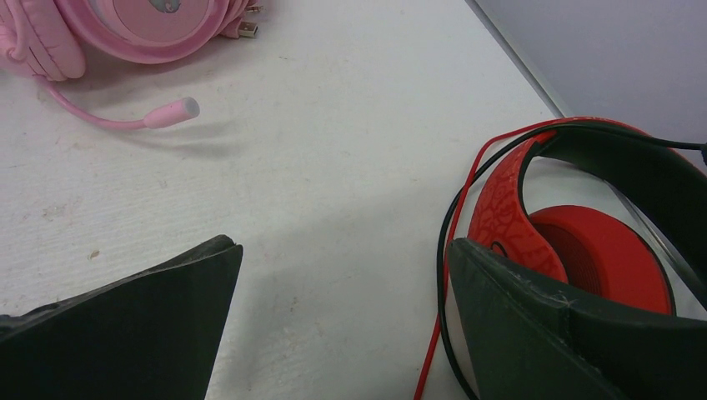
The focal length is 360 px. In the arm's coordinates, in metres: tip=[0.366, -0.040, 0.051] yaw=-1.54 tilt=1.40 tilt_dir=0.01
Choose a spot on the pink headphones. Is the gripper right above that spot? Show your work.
Pink headphones: at (148, 31)
Where the gripper would land: (335, 280)
Error right in the image ≈ -0.116 m
Error up in the image ≈ 0.132 m
Image right, in the arm's axes = (cos(yaw), sin(yaw)) = (cos(-1.54), sin(-1.54)) = (0.031, -1.000)
Image up, in the arm's axes = (-sin(yaw), cos(yaw)) = (1.000, 0.031)
Move = error right × image right + error up × image up = -0.116 × (0.031, -1.000) + 0.132 × (1.000, 0.031) = (0.128, 0.120) m
Goal = tip + move = (0.366, -0.040) + (0.128, 0.120) = (0.494, 0.080) m
Length of the move = √(0.128² + 0.120²) = 0.175 m
Lined up (within 0.02 m)? 0.175 ≥ 0.02, so no
